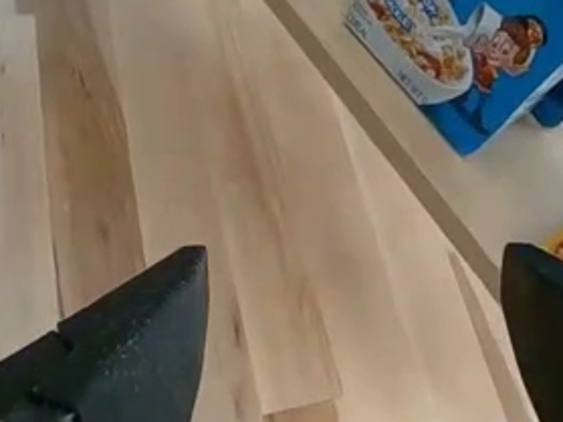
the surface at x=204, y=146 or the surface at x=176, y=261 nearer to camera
The surface at x=176, y=261.

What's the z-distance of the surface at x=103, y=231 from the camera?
About 34.2 centimeters.

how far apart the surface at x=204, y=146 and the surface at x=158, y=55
About 6.9 centimeters.

